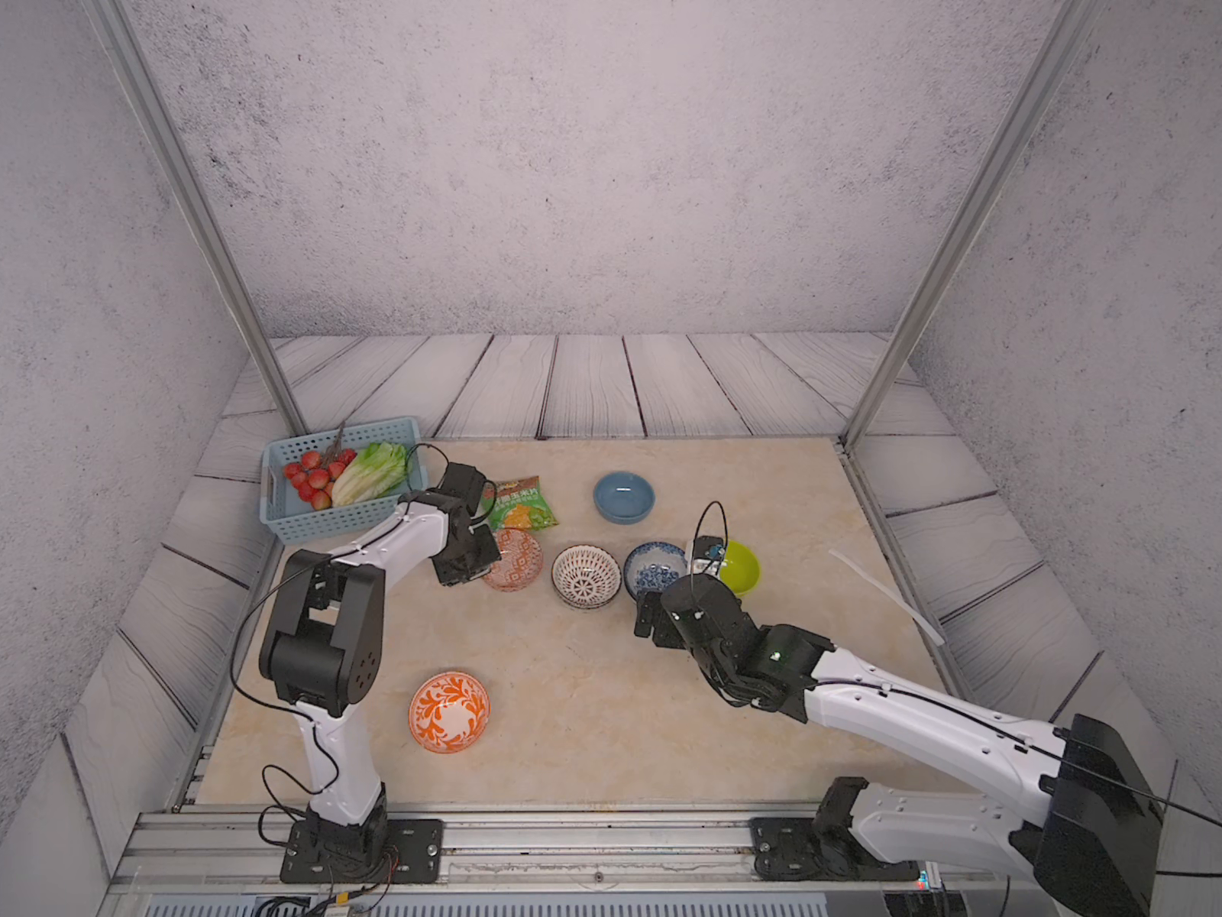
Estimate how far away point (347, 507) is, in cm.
104.3
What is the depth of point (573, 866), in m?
0.736
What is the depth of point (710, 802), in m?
0.801
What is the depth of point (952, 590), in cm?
97.1
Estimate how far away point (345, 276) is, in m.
0.993
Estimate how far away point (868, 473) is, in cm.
123.7
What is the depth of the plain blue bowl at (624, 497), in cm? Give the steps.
Opposite edges: (595, 497), (653, 497)
Actual size ≈ 11.0 cm
Size in pixels = 653 − 595 = 58 px
Focal length ≈ 580 px
Distance = focal length × actual size ÷ size in pixels = 580 × 11.0 ÷ 58 = 110.0 cm
